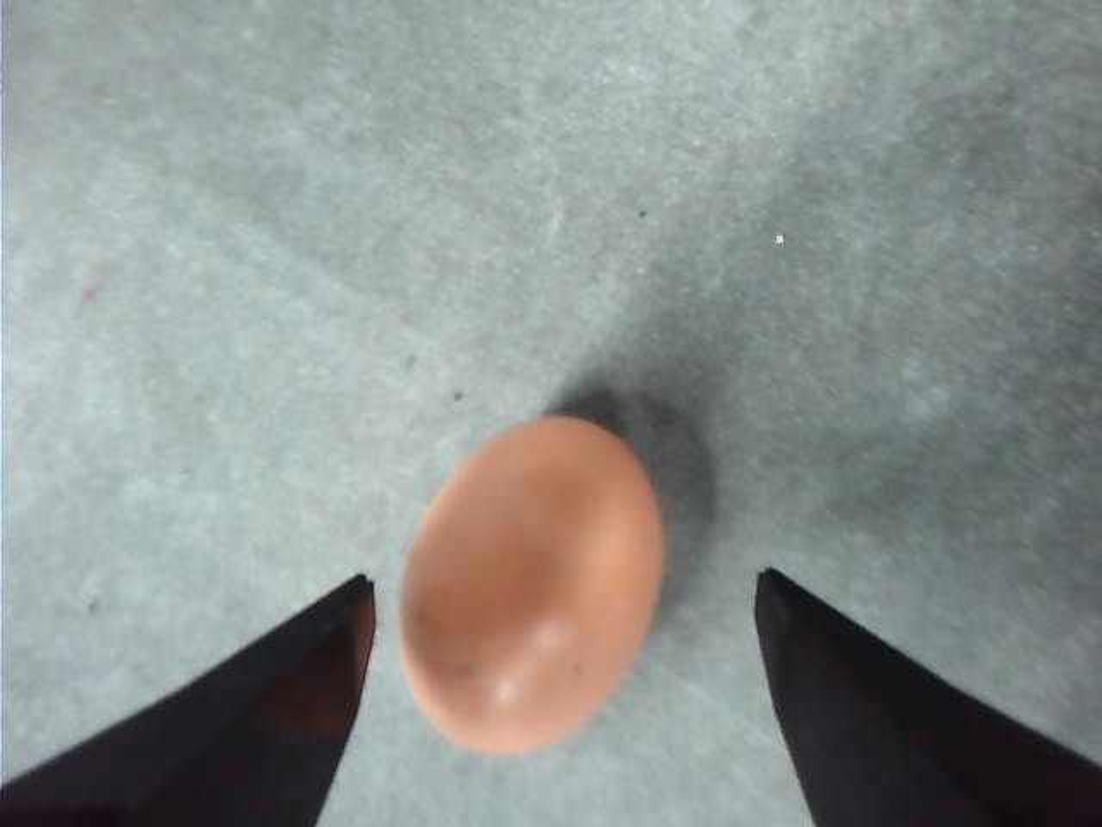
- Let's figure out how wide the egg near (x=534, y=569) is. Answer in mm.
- ~41 millimetres.
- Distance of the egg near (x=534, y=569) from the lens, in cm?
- ~11.6 centimetres.
